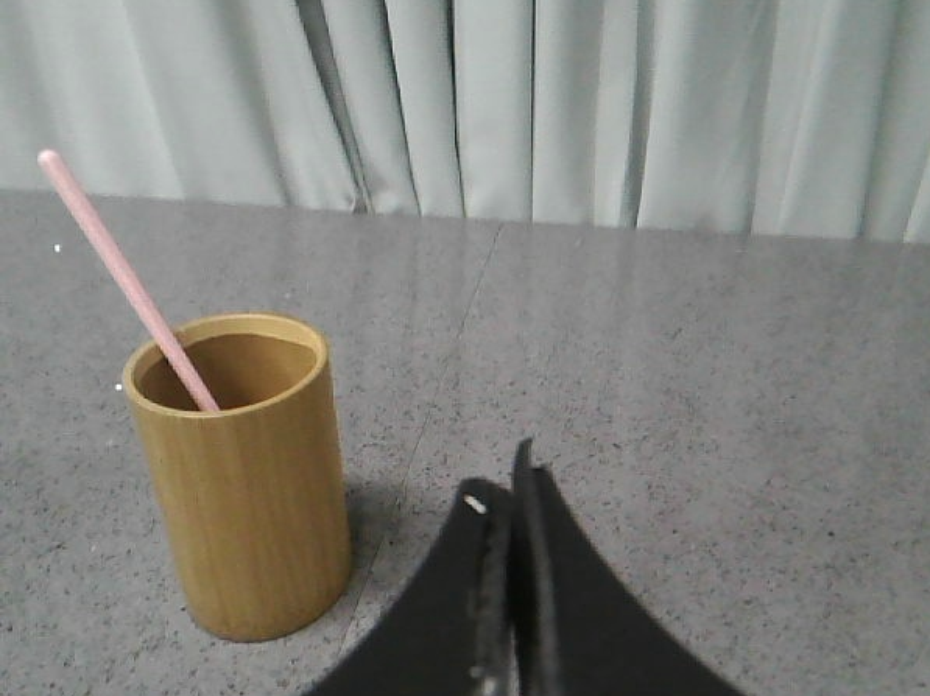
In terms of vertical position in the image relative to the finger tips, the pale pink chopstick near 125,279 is further up.
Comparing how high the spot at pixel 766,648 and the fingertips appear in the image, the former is lower.
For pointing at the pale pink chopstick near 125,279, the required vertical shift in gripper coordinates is down.
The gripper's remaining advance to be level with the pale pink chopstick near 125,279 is 210 millimetres.
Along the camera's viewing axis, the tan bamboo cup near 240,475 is 308 millimetres out.
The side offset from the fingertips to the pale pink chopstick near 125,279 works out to 158 millimetres to the left.
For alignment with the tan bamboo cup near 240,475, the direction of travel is left.
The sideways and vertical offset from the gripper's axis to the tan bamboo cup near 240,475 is 106 millimetres to the left and 94 millimetres down.
